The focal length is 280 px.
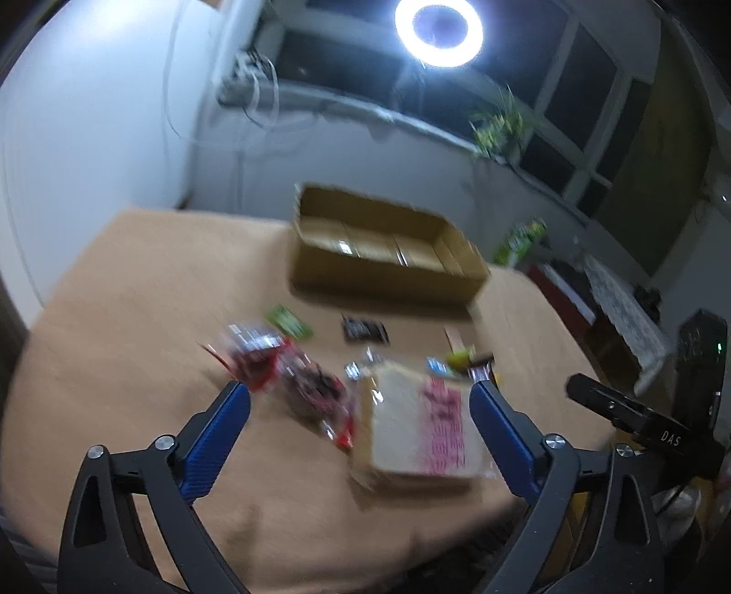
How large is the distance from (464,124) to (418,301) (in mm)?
1494

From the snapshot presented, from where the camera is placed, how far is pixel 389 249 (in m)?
0.43

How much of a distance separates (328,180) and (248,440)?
2.380 feet

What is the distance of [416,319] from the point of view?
0.33 m

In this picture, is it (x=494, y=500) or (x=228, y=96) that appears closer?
(x=494, y=500)

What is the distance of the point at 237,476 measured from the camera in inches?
5.92

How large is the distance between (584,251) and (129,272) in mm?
1621

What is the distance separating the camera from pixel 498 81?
3.572 ft

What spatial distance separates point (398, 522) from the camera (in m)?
0.16

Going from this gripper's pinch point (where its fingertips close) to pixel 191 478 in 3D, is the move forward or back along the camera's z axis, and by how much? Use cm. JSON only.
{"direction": "back", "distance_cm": 7.3}

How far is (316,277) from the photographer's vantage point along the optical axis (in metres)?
0.29

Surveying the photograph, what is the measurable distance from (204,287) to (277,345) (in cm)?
12.4

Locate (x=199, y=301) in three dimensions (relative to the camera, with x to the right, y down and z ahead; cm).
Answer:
(-15.9, -0.2, 24.7)

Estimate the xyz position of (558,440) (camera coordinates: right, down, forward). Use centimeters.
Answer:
(6.1, 4.2, 6.3)

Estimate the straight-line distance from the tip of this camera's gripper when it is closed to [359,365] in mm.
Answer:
129

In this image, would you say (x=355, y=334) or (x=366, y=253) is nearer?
(x=355, y=334)

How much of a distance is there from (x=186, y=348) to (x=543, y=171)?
222.4 cm

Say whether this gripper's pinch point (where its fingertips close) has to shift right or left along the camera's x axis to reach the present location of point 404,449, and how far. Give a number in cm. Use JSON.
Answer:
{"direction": "right", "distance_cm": 2.8}

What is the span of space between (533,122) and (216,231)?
193.7 centimetres

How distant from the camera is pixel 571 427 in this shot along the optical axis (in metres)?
0.27

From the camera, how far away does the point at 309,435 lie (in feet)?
0.63

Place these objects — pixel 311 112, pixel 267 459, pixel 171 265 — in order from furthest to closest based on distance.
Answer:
pixel 311 112, pixel 171 265, pixel 267 459

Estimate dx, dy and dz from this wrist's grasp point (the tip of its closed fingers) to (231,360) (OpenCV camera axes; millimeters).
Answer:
(-93, 6, 56)

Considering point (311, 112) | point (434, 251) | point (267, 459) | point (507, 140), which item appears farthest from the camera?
point (507, 140)

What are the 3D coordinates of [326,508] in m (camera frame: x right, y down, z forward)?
(-0.023, 0.139, 0.154)

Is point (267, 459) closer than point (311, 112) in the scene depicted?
Yes

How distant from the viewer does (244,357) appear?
190mm
